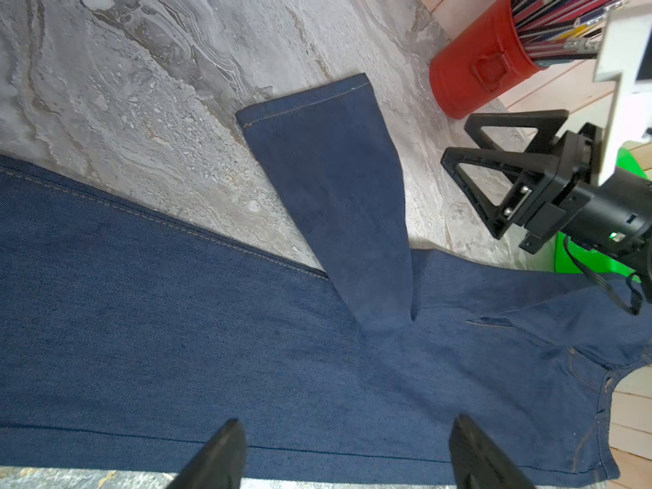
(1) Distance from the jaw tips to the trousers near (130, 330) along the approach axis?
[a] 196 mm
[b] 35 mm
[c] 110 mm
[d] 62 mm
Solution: c
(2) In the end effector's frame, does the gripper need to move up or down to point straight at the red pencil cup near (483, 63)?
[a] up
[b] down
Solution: a
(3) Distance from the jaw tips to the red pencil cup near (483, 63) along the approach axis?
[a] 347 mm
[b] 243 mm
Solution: a
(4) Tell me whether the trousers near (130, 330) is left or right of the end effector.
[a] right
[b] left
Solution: b
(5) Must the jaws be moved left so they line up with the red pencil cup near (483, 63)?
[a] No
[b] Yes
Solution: a
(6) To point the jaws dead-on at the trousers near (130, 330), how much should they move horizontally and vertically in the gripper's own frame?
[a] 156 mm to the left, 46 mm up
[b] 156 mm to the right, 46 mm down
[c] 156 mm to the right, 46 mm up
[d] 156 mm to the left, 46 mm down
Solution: d
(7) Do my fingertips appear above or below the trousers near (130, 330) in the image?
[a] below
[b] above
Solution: a
